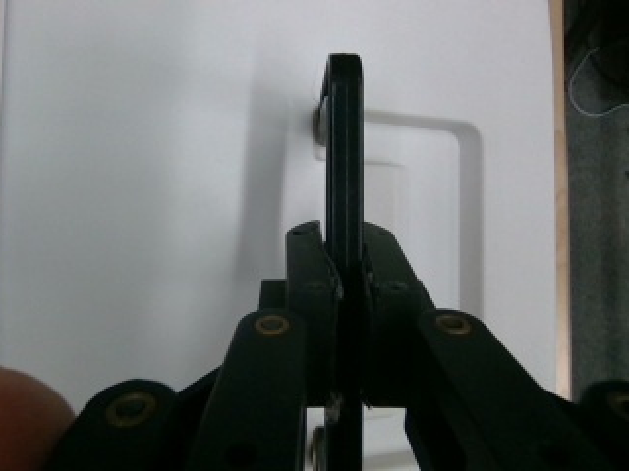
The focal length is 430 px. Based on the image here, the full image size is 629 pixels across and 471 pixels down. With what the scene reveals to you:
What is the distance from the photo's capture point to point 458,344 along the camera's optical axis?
67 mm

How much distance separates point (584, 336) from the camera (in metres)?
1.17

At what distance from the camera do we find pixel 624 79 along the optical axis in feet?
4.12

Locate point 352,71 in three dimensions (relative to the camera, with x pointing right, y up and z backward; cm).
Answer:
(0.8, 3.5, -9.0)

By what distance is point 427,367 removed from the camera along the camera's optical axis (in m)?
0.07

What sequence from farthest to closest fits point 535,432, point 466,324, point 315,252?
point 315,252 > point 466,324 > point 535,432

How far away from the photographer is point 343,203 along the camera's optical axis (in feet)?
0.30

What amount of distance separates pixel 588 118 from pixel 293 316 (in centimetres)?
143.1

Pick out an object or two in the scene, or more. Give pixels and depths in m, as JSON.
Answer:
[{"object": "black carry handle", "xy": [343, 148], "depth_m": 0.090}]

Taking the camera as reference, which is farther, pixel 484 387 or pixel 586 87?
pixel 586 87

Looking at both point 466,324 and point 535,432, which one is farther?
point 466,324

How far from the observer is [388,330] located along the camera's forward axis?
0.254 feet

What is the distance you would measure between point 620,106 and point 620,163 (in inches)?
6.62

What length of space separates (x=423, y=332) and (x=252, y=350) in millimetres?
28

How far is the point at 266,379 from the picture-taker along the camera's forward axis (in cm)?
5.9

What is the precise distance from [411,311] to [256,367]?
0.100ft

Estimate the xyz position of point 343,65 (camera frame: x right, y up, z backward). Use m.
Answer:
(0.006, 0.036, -0.090)

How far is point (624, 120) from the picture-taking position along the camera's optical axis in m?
1.26
